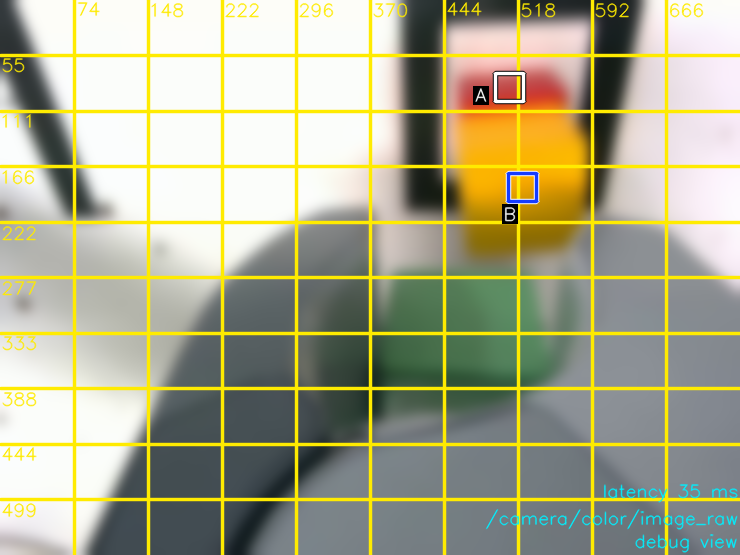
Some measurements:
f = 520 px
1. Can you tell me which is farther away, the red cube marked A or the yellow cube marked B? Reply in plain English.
Between the red cube marked A and the yellow cube marked B, the greater distance from the camera belongs to the red cube.
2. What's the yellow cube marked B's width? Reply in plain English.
The yellow cube marked B measures 39 mm across.
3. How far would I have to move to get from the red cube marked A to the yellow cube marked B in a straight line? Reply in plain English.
From the red cube marked A to the yellow cube marked B it is 59 mm.
